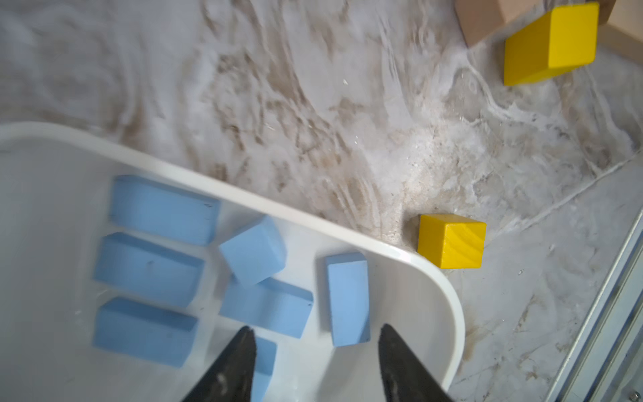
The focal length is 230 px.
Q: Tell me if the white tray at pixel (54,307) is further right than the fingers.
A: No.
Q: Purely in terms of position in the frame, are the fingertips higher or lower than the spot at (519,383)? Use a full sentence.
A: The fingertips are higher in the frame.
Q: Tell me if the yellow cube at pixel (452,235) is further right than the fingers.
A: Yes.
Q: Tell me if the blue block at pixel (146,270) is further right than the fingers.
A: No.
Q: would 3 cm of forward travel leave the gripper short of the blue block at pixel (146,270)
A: Yes.
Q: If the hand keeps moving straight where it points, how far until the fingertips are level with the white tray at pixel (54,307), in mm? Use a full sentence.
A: Ignoring sideways offset, the white tray at pixel (54,307) is ahead of the fingertips along the gripper's pointing direction by 41 mm.
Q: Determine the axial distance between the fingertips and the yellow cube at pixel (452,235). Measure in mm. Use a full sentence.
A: In the pointing direction, the distance still to close between the jaws and the yellow cube at pixel (452,235) is 60 mm.
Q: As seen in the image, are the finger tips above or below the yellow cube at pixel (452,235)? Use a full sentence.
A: In the image, the finger tips are below the yellow cube at pixel (452,235).
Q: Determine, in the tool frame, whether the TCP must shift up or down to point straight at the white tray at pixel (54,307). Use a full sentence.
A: For pointing at the white tray at pixel (54,307), the required vertical shift in the end effector's frame is down.
